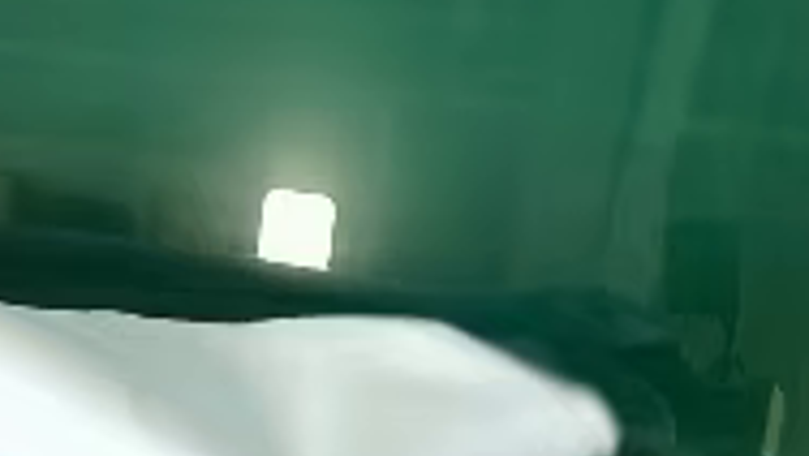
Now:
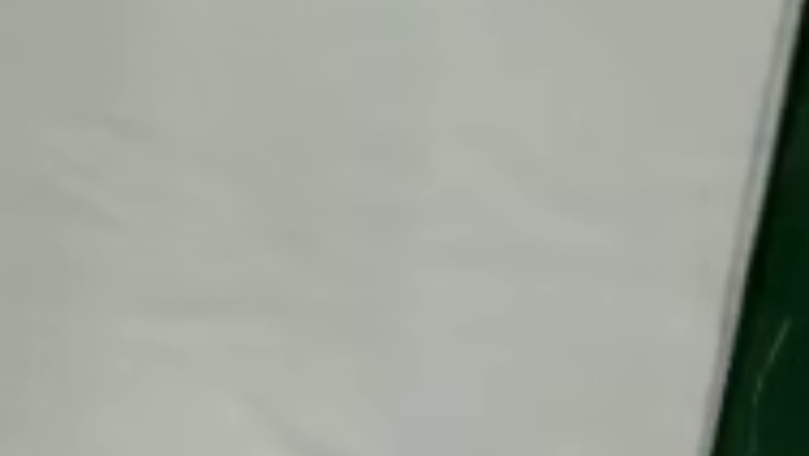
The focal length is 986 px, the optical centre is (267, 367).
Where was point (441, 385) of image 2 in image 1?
out of view
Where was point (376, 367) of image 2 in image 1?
out of view
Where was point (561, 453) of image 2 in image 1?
out of view
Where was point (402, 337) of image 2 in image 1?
out of view
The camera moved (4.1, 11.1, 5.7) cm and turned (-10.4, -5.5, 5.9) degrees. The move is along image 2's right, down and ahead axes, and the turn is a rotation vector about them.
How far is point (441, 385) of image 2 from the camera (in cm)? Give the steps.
Same point in image 1: out of view, so can't triangulate
Depth ≈ 31.1 cm
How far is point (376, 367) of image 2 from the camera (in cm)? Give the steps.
Same point in image 1: out of view, so can't triangulate
Depth ≈ 31.9 cm
